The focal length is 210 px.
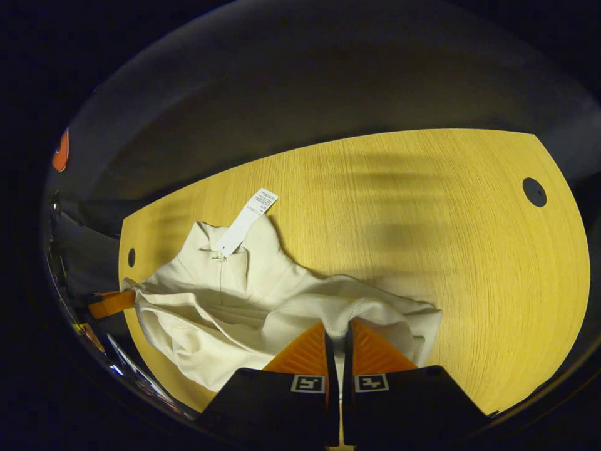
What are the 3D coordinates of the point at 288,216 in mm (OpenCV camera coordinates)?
(-17, -14, 267)

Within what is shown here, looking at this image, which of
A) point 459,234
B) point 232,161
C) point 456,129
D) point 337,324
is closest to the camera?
point 337,324

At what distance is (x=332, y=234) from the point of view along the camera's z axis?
236 millimetres

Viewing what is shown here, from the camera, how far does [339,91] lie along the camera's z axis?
0.192 meters

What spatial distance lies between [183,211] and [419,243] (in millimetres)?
418

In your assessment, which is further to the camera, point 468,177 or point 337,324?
point 468,177

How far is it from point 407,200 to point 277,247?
172 mm

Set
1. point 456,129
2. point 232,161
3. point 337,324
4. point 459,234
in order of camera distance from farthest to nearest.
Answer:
point 232,161, point 456,129, point 459,234, point 337,324

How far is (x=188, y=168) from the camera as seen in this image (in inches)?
13.34

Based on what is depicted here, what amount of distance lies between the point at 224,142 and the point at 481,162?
40.3 centimetres

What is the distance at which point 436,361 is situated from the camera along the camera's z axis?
0.440ft

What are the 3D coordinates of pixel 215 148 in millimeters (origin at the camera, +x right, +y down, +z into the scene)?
(-149, -144, 297)

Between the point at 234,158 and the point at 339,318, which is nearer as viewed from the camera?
the point at 339,318

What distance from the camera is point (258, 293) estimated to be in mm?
233

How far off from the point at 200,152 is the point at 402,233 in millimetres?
344

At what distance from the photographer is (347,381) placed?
2.43 inches

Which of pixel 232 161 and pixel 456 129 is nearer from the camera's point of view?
pixel 456 129

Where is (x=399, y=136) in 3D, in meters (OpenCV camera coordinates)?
(0.146, -0.159, 0.256)

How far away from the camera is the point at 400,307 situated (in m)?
0.171

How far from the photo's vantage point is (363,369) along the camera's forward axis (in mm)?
71

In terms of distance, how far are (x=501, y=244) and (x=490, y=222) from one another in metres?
0.037

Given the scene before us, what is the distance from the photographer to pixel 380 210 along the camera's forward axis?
0.226 m

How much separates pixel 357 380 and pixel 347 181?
0.811 ft
